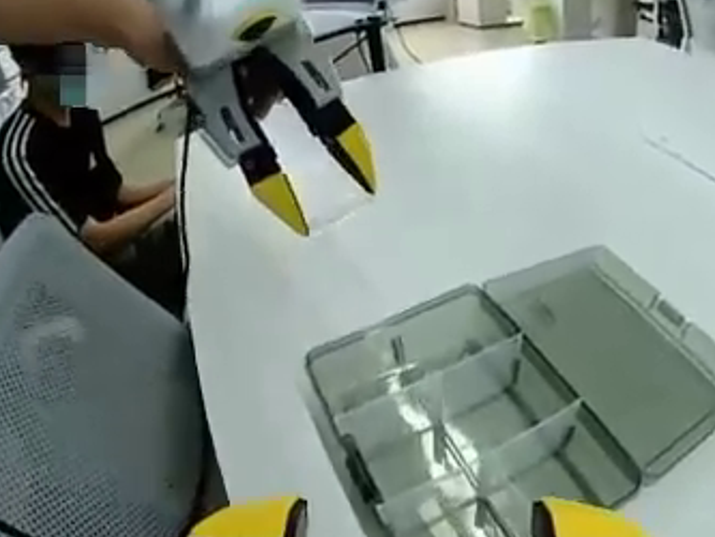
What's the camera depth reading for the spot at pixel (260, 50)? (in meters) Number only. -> 0.27
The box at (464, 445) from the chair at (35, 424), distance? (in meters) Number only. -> 0.25
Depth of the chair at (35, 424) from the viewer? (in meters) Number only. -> 0.20
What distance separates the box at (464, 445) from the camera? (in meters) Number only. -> 0.25
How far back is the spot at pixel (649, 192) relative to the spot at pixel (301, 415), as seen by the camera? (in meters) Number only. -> 0.12
